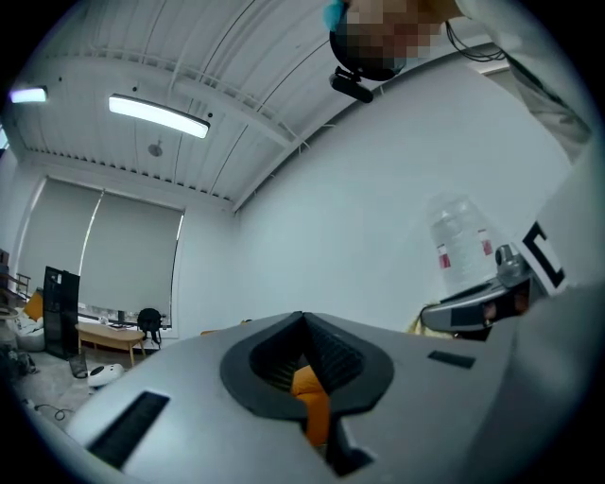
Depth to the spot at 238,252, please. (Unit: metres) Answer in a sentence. The spot at 238,252 sits about 2.67 metres away.
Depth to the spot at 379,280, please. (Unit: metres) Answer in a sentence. The spot at 379,280 sits about 0.83 metres away.
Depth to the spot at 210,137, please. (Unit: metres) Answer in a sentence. The spot at 210,137 sits about 1.52 metres away.
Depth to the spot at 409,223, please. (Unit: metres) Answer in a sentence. The spot at 409,223 sits about 0.76 metres away.
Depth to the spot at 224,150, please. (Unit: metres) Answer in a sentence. The spot at 224,150 sits about 1.79 metres away.
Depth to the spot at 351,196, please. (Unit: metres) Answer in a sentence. The spot at 351,196 sits about 1.11 metres away.
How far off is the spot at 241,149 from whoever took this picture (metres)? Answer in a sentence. I'd say 1.83 metres.
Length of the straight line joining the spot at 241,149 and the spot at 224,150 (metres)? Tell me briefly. Close to 0.27 metres.
